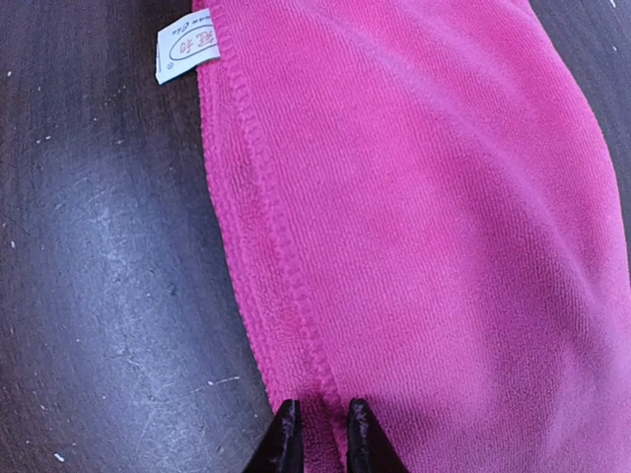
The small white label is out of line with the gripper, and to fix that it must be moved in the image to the right.
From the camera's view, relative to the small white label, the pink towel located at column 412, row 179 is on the right.
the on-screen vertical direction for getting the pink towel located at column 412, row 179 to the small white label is up
